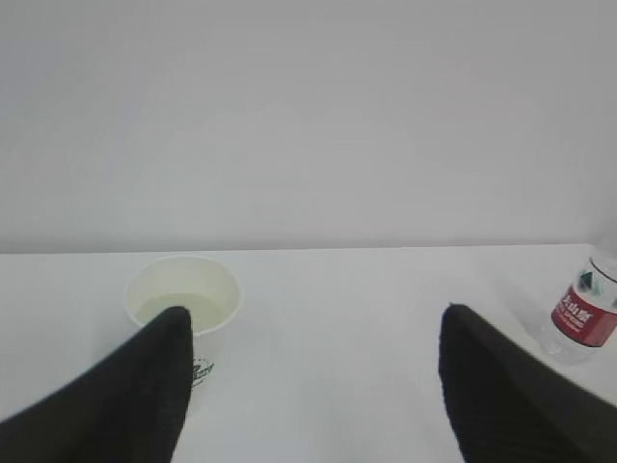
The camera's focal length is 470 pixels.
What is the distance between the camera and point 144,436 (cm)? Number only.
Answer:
8.3
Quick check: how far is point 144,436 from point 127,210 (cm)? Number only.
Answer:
51.4
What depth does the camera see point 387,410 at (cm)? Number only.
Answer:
44.7
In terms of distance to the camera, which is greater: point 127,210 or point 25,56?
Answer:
point 127,210
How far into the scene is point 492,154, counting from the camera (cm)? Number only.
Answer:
65.5
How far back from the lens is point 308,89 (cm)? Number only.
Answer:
53.4
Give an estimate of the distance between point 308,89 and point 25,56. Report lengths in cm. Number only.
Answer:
27.9
